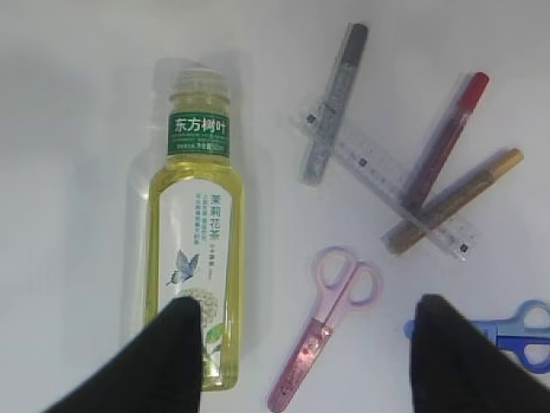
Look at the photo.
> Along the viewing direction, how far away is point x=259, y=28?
Close to 435 mm.
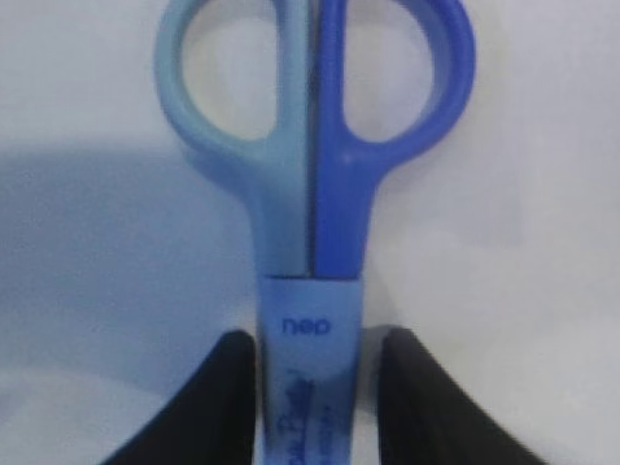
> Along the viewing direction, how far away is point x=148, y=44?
Close to 109 mm.
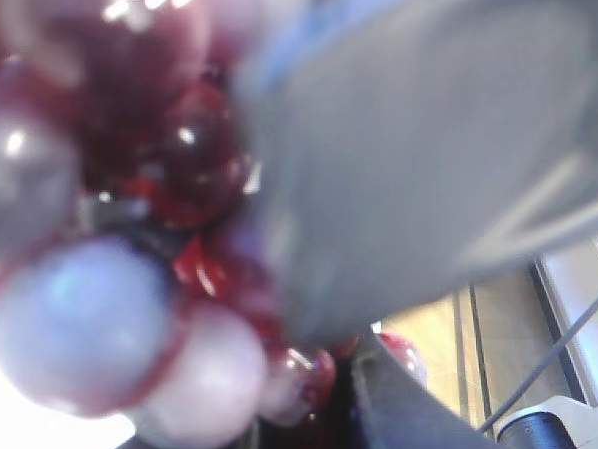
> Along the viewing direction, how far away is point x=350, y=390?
Close to 84 mm.
